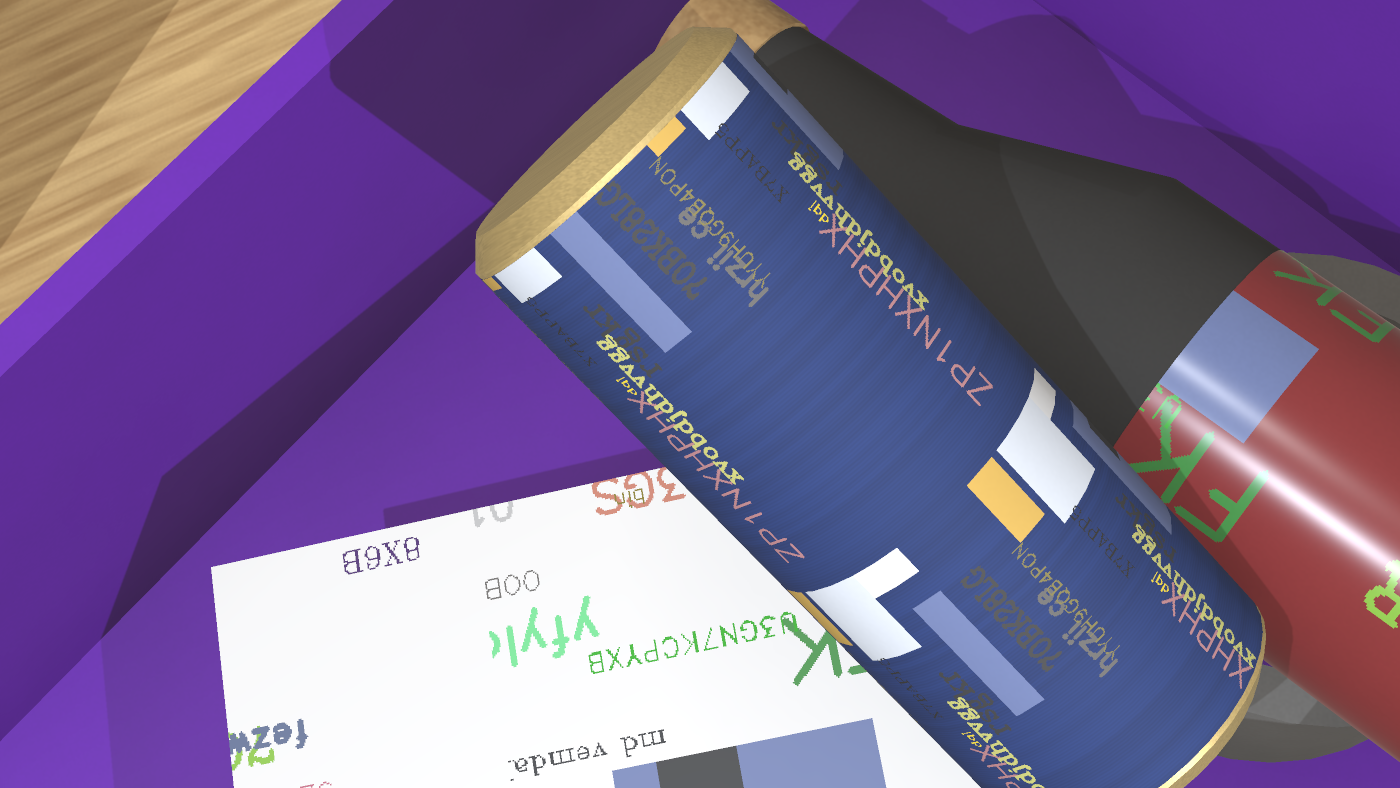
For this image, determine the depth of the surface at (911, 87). Roughly 0.463 m.
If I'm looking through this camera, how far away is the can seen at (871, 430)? Roughly 0.283 m.
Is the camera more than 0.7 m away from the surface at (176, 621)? No.
